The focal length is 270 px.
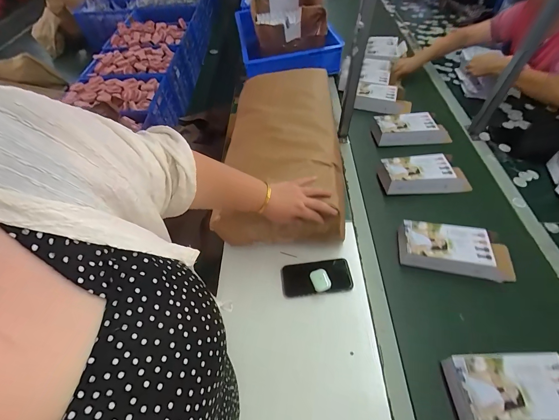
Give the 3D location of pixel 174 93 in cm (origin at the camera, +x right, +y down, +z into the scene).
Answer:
(-68.8, -75.9, 179.2)

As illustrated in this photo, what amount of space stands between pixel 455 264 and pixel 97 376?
0.668 metres

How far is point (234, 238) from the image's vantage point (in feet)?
2.115

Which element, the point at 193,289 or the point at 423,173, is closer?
the point at 193,289

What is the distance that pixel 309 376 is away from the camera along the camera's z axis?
0.542 meters

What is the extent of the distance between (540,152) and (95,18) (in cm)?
272.1

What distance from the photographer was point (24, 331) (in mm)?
168

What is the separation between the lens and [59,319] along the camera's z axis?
7.27 inches

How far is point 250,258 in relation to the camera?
0.679m

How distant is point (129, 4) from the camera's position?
6.460ft

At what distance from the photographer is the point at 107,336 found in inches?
8.17

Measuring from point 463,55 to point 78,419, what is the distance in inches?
58.04

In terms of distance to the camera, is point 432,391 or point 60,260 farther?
point 432,391

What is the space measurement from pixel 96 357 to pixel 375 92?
104.2 centimetres

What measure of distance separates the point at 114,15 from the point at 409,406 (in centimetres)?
273.1

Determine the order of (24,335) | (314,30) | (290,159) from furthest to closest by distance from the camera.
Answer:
(314,30), (290,159), (24,335)

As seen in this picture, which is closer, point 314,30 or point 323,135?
point 323,135

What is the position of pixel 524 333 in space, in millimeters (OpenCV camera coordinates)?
(535, 268, 598)

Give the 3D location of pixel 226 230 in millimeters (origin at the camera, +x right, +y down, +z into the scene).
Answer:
(-120, 46, 624)

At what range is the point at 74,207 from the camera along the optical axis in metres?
0.206

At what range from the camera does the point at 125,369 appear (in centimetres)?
20.7

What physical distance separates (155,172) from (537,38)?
907 millimetres

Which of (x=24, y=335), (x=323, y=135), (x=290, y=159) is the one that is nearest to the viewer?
(x=24, y=335)
